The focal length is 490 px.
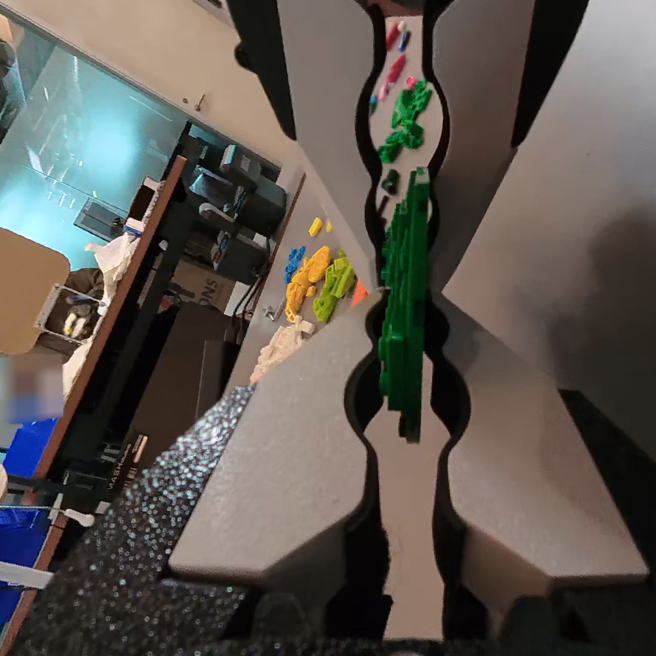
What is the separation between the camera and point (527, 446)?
7.7 centimetres

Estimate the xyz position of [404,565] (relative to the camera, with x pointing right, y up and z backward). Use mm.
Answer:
(32, -93, -186)

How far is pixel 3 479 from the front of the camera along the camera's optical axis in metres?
0.492

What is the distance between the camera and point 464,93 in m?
0.132

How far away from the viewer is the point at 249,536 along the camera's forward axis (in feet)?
0.228

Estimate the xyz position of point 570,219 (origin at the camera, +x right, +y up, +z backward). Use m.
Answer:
(0.095, 0.042, -0.177)

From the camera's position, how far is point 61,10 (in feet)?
12.791

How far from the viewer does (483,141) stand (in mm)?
137

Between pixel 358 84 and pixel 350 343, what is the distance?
0.076 meters

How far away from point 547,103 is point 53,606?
0.252 meters

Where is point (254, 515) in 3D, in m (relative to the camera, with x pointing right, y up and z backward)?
(-0.010, -0.027, -0.072)

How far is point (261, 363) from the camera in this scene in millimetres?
439

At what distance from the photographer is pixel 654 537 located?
0.061 metres

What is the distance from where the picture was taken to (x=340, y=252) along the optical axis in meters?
0.382
